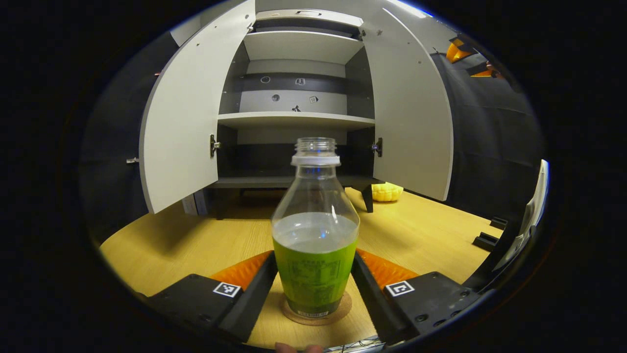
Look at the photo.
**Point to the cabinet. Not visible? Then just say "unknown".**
(294,120)

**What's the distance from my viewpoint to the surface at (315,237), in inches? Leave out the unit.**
3.6

